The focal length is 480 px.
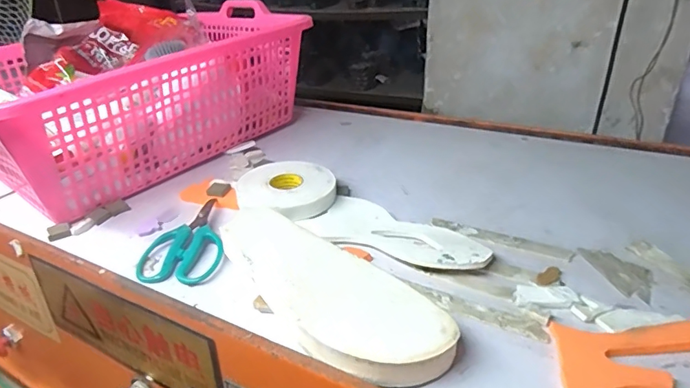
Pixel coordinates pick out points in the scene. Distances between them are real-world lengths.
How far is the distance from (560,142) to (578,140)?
0.104ft

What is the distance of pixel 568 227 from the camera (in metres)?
0.54

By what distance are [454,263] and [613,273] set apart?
0.14m

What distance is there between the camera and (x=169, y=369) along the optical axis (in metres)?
0.46

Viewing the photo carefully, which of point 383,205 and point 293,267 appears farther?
point 383,205

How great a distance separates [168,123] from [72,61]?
244 millimetres

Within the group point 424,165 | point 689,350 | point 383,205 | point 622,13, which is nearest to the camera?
point 689,350

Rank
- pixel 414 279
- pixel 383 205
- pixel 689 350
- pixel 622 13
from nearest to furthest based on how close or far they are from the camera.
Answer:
pixel 689 350
pixel 414 279
pixel 383 205
pixel 622 13

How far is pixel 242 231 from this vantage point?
479 millimetres

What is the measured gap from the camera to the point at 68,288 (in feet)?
1.63

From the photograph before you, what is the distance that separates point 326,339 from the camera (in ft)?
1.16

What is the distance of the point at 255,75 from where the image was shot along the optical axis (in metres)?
0.70

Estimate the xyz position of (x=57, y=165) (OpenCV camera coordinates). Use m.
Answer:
(-0.326, -0.032, 0.505)

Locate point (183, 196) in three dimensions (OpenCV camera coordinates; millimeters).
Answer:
(-215, 3, 612)

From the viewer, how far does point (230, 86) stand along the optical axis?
66.7 cm

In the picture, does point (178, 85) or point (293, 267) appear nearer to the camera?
point (293, 267)

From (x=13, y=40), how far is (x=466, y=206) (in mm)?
741

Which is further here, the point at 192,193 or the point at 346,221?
the point at 192,193

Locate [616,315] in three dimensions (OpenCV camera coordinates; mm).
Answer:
(215, 98, 416)

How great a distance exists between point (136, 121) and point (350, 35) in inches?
88.97

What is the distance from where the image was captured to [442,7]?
1.38 meters

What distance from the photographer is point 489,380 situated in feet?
1.19

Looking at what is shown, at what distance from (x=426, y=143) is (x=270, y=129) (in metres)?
0.25
